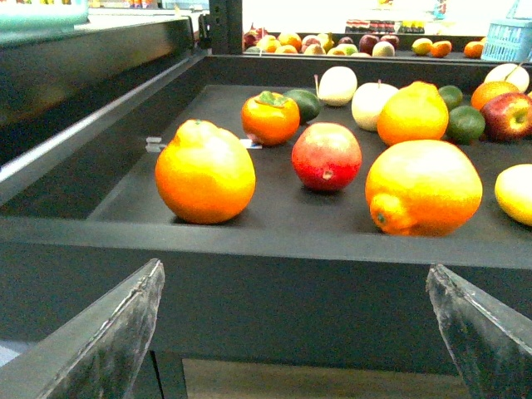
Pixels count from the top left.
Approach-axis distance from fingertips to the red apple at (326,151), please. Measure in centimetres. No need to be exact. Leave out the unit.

24

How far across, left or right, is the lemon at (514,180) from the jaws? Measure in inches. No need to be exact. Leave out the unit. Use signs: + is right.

9

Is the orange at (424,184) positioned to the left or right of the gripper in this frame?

right

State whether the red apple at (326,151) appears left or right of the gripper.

right

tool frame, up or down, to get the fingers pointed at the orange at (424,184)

down

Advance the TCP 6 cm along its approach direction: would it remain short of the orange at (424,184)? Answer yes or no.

yes

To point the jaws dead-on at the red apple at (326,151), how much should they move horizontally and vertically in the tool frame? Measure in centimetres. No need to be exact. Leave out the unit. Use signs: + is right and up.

[5, -5]

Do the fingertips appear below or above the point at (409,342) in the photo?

above

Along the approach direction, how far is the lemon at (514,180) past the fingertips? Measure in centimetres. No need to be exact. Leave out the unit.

20

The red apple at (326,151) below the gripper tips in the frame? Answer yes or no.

no

